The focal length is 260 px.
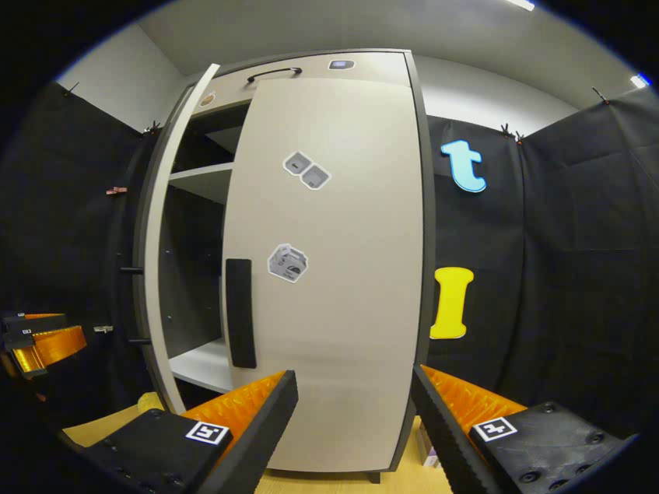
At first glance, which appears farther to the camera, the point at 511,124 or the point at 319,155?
the point at 511,124

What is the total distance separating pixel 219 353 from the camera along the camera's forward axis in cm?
49.9

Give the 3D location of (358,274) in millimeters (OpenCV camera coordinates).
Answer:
(34, 37, 292)

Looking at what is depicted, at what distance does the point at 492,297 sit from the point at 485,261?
0.180 m

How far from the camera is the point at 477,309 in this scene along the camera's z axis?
87.6 cm

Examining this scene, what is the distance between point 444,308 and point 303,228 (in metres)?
0.830

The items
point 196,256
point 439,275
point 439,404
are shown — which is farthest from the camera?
point 439,275

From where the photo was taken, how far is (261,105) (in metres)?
0.302

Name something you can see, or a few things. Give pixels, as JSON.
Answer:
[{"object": "cabinet", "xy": [317, 60]}]

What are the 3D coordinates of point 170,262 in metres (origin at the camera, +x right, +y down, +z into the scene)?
(-0.348, 0.033, 0.466)

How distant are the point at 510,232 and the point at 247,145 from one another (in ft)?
3.553

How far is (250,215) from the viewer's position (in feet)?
0.929

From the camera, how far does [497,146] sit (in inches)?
36.58

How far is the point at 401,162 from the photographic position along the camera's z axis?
30.6 cm

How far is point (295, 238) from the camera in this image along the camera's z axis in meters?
0.286

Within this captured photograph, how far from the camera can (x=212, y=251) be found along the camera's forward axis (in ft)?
2.029

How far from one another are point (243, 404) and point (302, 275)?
0.198 m

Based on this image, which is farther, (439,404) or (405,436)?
(405,436)
